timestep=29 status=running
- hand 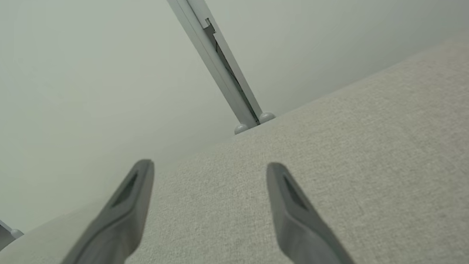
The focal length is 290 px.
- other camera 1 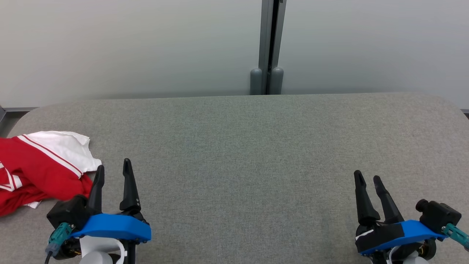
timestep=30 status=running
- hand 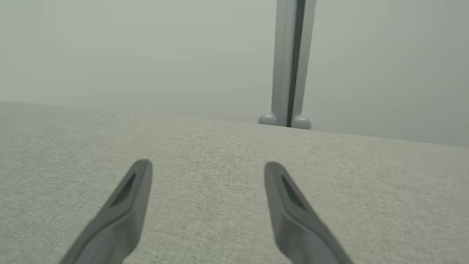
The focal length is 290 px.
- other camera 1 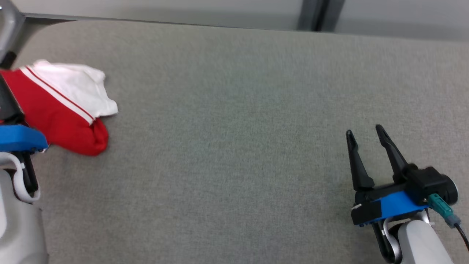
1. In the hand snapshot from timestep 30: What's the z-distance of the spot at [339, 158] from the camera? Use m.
approx. 0.273 meters
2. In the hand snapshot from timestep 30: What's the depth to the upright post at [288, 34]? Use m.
approx. 0.551 meters
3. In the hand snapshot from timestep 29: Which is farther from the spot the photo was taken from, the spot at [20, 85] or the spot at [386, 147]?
the spot at [20, 85]
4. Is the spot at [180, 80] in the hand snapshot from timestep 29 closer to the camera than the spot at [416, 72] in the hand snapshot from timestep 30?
nope
